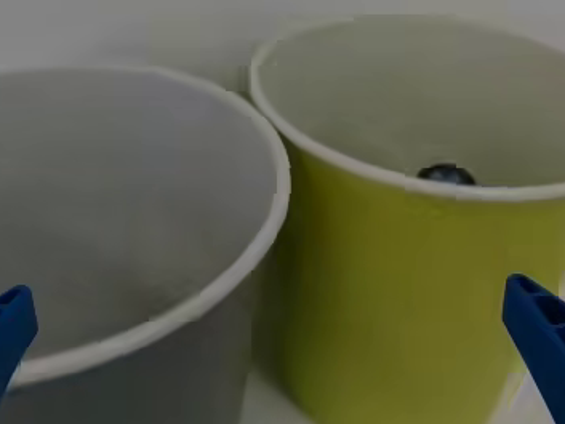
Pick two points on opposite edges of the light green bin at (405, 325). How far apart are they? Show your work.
Physical size ≈ 28.1 cm
Edge pixels: (289, 396), (490, 28)
Size in pixels = √((490 - 289)² + (396 - 28)²) = 419 px
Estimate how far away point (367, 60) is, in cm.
41.9
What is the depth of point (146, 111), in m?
0.332
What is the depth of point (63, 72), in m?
0.324
